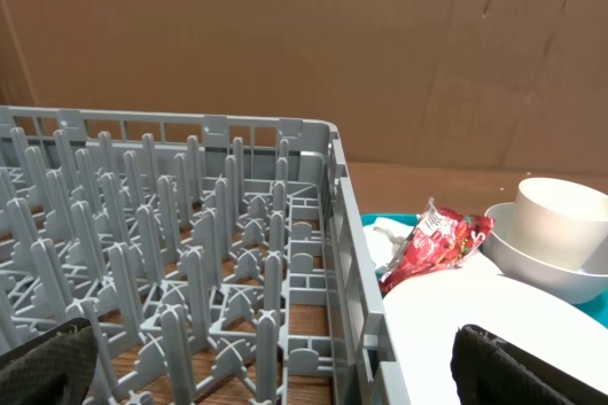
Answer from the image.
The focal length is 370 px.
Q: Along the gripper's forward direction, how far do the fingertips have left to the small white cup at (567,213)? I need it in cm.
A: 19.7 cm.
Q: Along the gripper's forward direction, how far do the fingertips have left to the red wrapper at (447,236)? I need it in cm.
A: 23.4 cm.
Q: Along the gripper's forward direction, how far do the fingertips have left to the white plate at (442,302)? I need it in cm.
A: 17.8 cm.
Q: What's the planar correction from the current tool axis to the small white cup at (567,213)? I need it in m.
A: 0.237 m right, 0.064 m down.
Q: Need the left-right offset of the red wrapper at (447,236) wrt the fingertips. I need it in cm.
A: 16.3 cm right.
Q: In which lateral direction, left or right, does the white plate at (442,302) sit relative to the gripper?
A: Right.
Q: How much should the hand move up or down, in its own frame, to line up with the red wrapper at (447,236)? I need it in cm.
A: 10.8 cm down.
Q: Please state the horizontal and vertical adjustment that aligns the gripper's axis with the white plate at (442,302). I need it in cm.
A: 14.2 cm right, 14.0 cm down.
